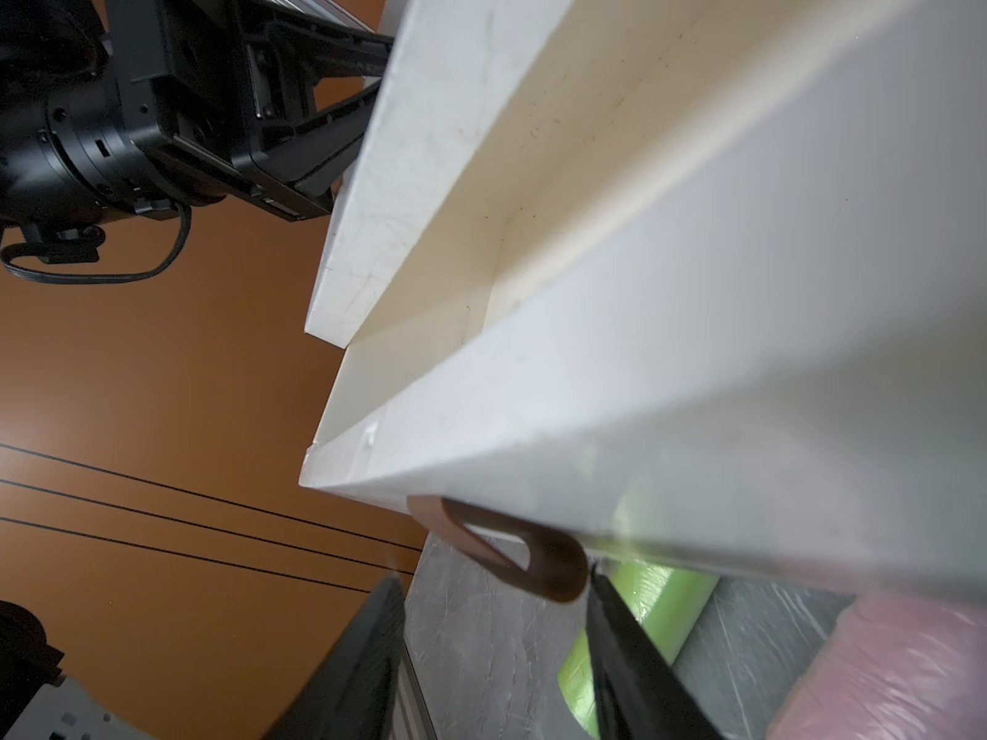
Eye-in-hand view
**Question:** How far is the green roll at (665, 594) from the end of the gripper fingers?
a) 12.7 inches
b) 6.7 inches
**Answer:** b

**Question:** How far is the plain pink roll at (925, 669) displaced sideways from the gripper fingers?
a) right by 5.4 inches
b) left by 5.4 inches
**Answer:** a

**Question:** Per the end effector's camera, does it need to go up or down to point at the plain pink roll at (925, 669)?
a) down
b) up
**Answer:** a

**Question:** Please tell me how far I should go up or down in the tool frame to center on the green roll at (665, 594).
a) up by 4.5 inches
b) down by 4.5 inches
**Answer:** b

